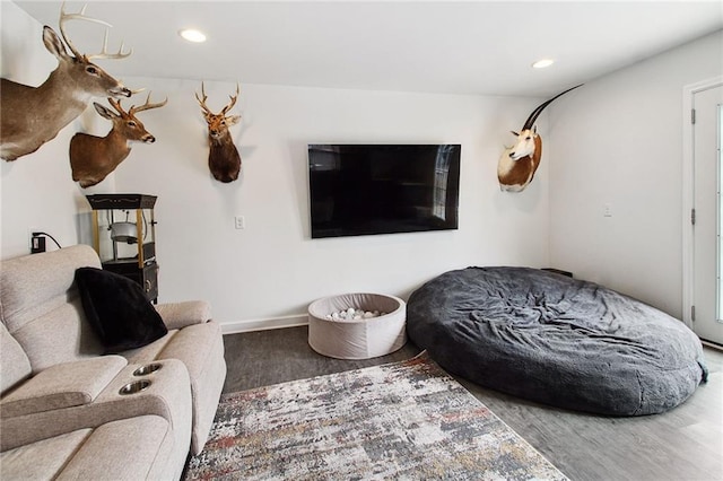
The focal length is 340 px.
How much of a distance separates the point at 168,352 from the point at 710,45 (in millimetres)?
4260

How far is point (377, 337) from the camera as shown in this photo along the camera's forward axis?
107 inches

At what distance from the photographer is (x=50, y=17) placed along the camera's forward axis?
6.86 ft

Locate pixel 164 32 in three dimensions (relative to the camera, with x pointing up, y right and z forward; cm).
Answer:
(137, -130, 226)

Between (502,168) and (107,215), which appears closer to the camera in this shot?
(107,215)

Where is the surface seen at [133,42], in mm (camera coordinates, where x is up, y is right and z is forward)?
(1375, -1578, 2381)

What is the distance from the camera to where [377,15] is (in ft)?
6.97

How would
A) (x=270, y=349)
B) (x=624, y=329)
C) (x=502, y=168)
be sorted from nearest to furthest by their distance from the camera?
1. (x=624, y=329)
2. (x=270, y=349)
3. (x=502, y=168)

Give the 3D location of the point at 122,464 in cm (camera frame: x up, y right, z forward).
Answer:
(-68, -72, 104)

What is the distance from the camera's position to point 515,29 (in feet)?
7.73

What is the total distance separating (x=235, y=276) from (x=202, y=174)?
0.99 meters

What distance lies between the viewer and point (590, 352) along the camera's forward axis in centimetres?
209

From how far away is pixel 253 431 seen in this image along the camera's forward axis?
72.4 inches

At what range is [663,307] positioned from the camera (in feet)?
9.98

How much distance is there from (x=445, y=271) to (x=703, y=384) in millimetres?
2163

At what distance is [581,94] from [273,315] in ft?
13.0

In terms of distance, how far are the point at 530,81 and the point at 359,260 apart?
8.16 ft

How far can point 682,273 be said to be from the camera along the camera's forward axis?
286 cm

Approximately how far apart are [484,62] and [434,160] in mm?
1020

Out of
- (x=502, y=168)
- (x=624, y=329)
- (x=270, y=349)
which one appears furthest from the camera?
(x=502, y=168)

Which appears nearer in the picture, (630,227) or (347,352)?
(347,352)

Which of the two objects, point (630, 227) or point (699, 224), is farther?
point (630, 227)

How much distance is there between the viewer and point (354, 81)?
325cm
